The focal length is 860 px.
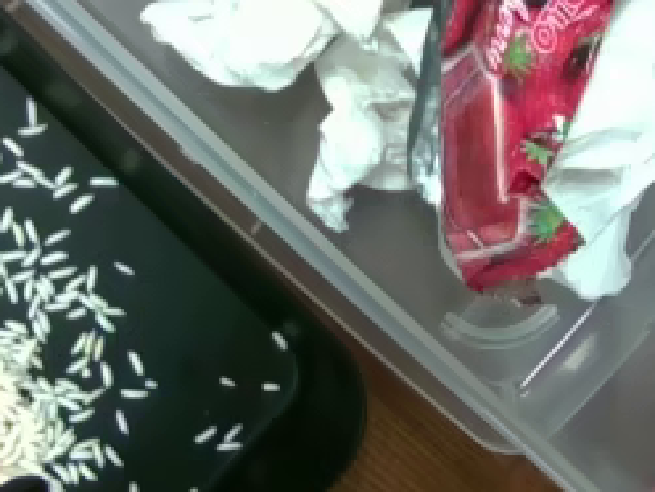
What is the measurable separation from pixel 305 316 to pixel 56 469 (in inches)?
3.07

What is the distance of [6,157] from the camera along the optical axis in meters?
0.241

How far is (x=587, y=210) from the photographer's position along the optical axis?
0.846 feet

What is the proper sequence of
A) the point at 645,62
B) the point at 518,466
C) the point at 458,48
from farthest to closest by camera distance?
1. the point at 518,466
2. the point at 645,62
3. the point at 458,48

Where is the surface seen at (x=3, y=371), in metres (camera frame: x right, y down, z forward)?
(-0.084, 0.033, 0.246)

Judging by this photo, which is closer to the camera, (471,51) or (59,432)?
(471,51)

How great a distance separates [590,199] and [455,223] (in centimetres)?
6.9

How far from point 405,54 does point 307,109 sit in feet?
0.137

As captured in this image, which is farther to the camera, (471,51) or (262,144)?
(262,144)

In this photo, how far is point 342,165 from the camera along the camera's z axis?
238 mm

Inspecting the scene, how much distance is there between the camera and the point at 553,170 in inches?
9.51

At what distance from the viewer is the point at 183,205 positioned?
0.251m

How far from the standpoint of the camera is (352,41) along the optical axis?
23.2 cm

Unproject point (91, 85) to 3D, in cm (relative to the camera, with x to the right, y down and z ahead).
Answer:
(-6.1, -4.3, 24.2)

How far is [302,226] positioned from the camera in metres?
0.181

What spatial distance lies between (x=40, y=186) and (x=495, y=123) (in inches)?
4.79

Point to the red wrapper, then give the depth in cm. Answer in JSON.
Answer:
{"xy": [524, 33], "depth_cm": 23.1}

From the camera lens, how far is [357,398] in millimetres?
270
